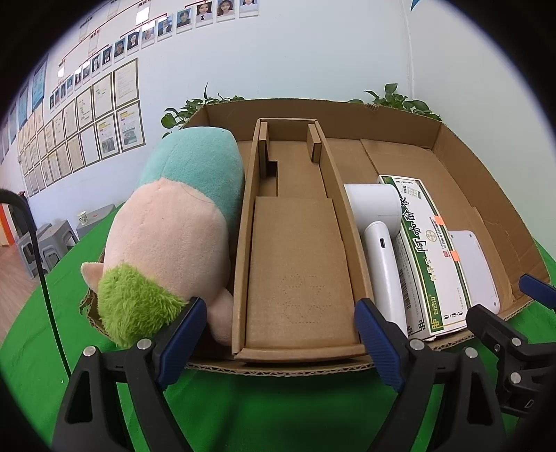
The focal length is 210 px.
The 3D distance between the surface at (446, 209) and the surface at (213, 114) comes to 0.394 m.
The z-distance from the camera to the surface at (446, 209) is 0.235 m.
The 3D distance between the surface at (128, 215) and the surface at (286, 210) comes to 0.120 m.
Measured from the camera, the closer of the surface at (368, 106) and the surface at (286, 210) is the surface at (286, 210).
